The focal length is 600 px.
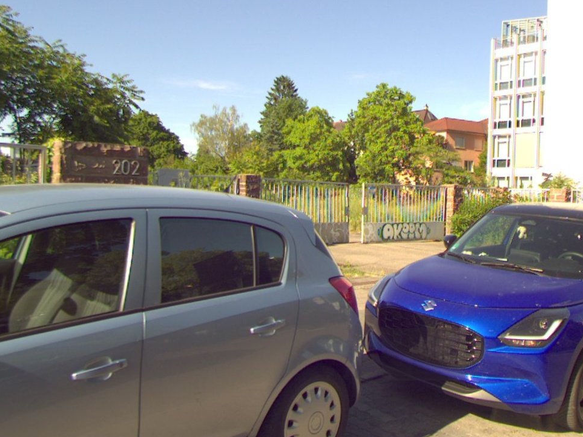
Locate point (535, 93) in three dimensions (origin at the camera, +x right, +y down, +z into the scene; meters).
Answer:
(22.47, -11.10, 54.46)

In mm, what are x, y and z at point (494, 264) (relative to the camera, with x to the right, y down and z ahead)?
(1600, 350, 4686)

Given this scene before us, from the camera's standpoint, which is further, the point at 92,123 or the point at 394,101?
the point at 394,101

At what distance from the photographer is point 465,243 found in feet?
17.5

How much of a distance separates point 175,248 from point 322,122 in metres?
73.3

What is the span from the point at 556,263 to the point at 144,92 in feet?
46.1

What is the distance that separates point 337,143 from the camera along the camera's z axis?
73.4m

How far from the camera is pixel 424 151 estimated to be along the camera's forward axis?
5441cm

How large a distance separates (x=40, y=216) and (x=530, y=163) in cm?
5740

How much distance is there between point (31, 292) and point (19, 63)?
41.3 feet

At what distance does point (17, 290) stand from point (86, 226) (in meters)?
1.39

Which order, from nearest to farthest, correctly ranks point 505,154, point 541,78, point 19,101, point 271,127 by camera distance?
point 19,101
point 541,78
point 505,154
point 271,127

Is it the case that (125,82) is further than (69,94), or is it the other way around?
(125,82)

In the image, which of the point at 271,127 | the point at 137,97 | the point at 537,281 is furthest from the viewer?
the point at 271,127

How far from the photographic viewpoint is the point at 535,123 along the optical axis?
54.4 meters

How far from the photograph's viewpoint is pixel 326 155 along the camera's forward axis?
72149mm

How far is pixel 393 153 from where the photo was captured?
63945mm

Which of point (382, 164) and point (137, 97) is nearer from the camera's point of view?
point (137, 97)

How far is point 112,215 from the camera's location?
261 centimetres

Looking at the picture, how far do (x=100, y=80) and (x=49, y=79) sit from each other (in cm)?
164

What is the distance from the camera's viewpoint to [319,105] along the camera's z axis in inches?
3014

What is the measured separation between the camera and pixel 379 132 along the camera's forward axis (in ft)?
210

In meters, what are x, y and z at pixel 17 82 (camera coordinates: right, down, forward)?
(-6.62, -3.17, 14.75)
